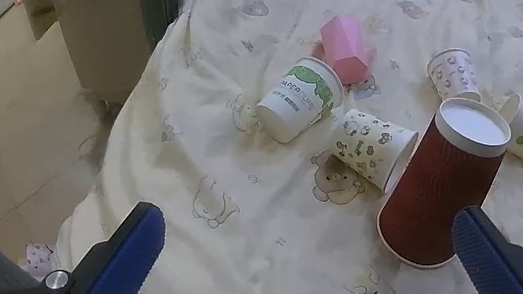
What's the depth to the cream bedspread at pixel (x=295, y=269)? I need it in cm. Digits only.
24.5
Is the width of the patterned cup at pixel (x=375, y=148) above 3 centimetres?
yes
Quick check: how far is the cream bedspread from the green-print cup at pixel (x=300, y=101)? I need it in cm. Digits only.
17.7
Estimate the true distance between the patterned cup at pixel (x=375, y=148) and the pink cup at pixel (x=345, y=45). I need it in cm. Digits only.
19.4
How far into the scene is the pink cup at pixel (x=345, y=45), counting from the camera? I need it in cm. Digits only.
46.4
